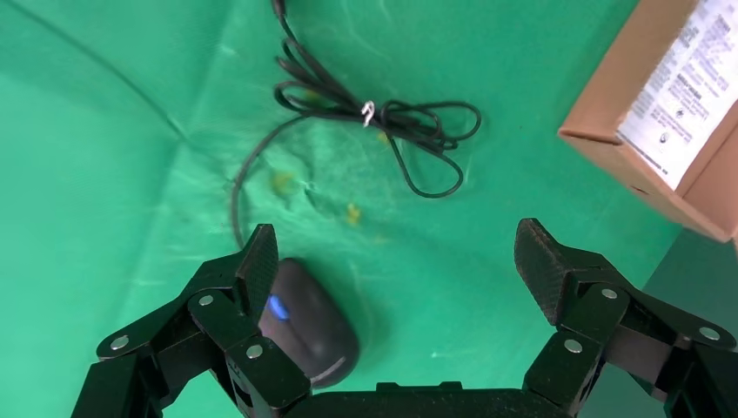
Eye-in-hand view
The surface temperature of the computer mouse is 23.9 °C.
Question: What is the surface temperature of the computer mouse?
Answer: The surface temperature of the computer mouse is 23.9 °C.

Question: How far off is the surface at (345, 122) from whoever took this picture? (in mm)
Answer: Approximately 235 millimetres.

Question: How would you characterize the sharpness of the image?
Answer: Slightly soft and blurry.

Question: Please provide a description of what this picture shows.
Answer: A black two-jawed gripper is positioned above a green surface on which lie a dark computer mouse with a bundled cable and an open cardboard box containing a printed white label or sheet.

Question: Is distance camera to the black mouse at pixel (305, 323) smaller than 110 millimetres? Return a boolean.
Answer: False

